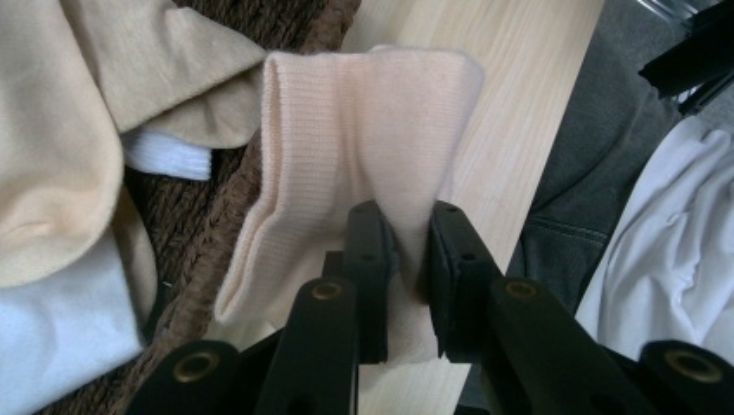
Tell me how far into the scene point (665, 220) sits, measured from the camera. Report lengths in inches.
~12.2 in.
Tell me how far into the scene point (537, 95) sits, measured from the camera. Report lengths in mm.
~254 mm.
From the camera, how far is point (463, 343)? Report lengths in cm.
~8.1 cm.
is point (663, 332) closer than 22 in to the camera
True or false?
True.
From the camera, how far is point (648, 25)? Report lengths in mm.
~1105 mm.
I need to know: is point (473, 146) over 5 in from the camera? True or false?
True.
